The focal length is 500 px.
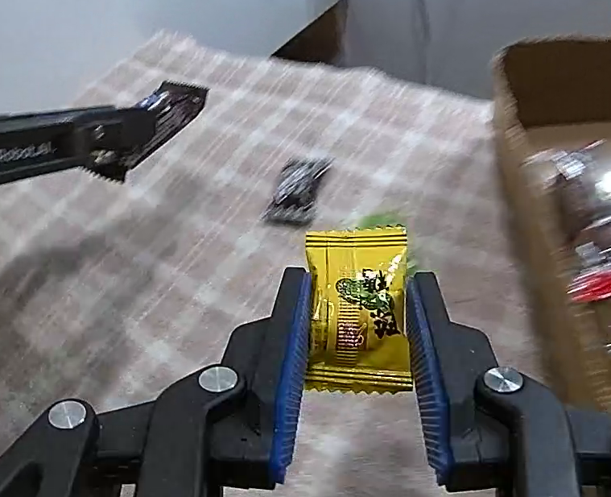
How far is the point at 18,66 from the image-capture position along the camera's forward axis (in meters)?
0.360

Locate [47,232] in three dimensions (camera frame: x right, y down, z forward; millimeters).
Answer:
(-174, -4, 303)

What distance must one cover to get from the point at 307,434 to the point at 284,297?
0.376 ft

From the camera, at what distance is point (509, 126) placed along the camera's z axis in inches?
8.15

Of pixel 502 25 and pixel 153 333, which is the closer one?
pixel 153 333

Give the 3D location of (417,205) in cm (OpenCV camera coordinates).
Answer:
(6.2, -2.4, 27.0)

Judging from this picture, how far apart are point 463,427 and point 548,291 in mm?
140

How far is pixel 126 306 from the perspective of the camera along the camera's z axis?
0.843 feet

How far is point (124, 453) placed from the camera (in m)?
0.072

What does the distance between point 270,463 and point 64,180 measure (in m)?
0.326

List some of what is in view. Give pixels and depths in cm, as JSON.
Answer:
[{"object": "yellow sachet", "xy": [359, 328], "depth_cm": 11.9}]

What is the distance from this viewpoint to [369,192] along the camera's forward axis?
0.282m

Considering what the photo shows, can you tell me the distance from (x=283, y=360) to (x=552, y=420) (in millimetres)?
48

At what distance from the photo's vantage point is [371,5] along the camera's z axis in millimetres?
734

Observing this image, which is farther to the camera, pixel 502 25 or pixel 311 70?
pixel 502 25

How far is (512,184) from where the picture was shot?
236mm

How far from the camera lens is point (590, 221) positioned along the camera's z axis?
202 mm

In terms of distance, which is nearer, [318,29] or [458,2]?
[458,2]
